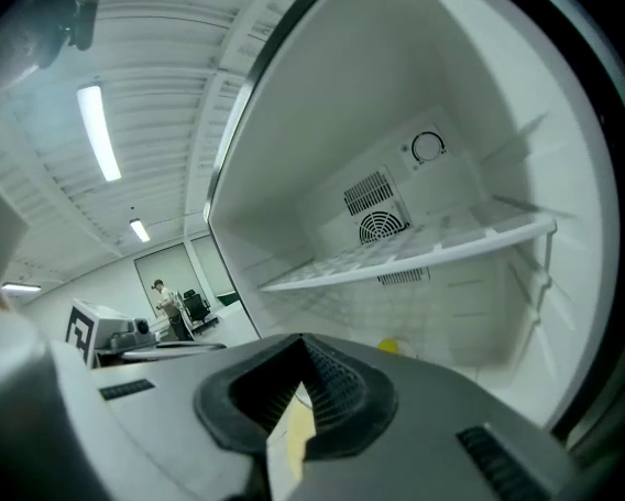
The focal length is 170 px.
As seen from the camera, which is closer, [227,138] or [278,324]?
[227,138]

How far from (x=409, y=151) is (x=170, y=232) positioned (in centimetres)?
521.9

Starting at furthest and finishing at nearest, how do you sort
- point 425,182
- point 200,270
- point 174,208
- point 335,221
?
point 200,270 → point 174,208 → point 335,221 → point 425,182

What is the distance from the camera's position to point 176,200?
269.6 centimetres

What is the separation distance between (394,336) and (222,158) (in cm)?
43.2

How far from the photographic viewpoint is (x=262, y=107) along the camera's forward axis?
0.108 metres

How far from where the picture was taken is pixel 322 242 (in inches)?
14.93

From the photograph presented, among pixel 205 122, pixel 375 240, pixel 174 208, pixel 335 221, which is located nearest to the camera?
pixel 375 240

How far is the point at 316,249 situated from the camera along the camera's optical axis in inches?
15.63

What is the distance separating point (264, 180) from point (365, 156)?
0.552 feet

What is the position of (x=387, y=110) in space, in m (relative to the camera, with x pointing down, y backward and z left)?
(-0.174, -0.163, -0.094)

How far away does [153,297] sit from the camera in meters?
3.358

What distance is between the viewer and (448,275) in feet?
0.711

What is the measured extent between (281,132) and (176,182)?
10.828 feet

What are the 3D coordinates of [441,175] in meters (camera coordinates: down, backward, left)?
(-0.103, -0.187, -0.177)

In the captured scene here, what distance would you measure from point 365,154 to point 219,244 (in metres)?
0.298

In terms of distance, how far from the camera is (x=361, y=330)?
1.254 feet

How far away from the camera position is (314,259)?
39.7 cm

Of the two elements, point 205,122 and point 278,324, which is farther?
point 205,122

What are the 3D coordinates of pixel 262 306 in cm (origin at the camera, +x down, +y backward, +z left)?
(10.5, -29.3, 9.4)

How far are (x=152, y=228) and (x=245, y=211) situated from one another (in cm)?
451.5

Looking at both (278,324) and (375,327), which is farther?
(375,327)

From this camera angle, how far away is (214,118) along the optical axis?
61.56 inches
